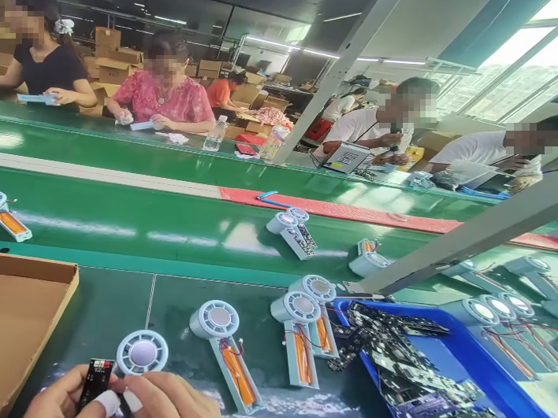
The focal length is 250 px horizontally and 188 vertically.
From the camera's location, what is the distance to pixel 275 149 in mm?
1133

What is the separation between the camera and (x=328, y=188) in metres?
1.448

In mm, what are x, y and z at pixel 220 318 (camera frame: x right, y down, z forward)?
(-79, 202, 348)

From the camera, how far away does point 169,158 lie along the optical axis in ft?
4.101

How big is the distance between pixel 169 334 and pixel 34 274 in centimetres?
23.5

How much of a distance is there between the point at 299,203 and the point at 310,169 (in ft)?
1.242

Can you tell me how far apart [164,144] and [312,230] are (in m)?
0.715

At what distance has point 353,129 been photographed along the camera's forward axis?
5.304ft

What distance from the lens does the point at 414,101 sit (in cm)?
168.6

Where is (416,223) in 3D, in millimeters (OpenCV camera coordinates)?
(443, 61, 1129)

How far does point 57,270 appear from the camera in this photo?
0.279 metres

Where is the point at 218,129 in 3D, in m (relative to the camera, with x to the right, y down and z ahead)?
(-0.254, -0.469, 1.074)

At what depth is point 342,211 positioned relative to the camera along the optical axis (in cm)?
97.6

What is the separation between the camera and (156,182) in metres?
0.649

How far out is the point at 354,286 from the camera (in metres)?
0.632

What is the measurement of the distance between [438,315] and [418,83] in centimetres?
148.3
